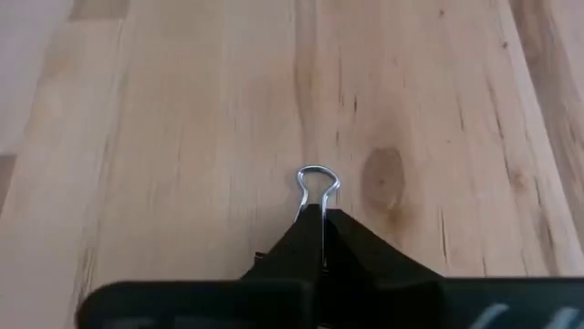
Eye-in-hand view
Question: So how far away from us is the binder clip at <318, 186> in this picture?
Answer: 101 mm.

Question: depth of the spot at <305, 69>
Answer: 112 mm.

Question: From where this photo was taken, how far away is the spot at <248, 26>?
Answer: 118 mm.

Question: Is it the case that the spot at <81, 42> lies farther from the camera than the spot at <45, 286>?
Answer: Yes.

